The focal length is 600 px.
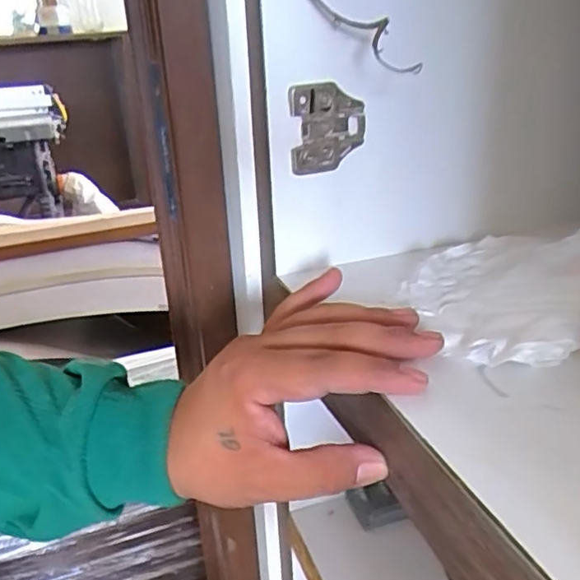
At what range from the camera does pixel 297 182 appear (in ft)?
1.292

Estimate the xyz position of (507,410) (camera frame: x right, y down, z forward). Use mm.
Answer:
(96, 53, 266)

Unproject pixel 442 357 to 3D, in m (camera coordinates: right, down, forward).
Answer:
(0.078, 0.035, 0.309)

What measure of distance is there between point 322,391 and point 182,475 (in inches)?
3.44

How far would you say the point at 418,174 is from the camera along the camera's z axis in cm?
41.5

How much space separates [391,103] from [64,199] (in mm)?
1922

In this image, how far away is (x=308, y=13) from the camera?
15.24 inches

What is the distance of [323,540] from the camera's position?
0.475 m

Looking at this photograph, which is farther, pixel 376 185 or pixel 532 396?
pixel 376 185

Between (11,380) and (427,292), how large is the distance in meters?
0.245

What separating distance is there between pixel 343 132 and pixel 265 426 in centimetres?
19.8

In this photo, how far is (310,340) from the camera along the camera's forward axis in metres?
0.295

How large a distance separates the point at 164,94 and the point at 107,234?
2.455 ft

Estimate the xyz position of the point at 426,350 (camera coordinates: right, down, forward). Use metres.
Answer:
(0.067, 0.030, 0.297)

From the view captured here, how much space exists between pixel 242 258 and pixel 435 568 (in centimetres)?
26.7

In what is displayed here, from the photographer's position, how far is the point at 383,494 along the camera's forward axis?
50.6 centimetres

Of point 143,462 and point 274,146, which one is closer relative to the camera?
point 143,462

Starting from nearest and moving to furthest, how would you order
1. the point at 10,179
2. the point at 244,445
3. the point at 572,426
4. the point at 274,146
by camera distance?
the point at 572,426
the point at 244,445
the point at 274,146
the point at 10,179

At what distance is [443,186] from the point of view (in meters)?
0.424

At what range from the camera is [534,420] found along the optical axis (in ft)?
0.849

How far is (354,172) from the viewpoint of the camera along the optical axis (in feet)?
1.327

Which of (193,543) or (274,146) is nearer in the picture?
(274,146)

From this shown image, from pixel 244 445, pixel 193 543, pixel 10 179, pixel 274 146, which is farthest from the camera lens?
pixel 10 179
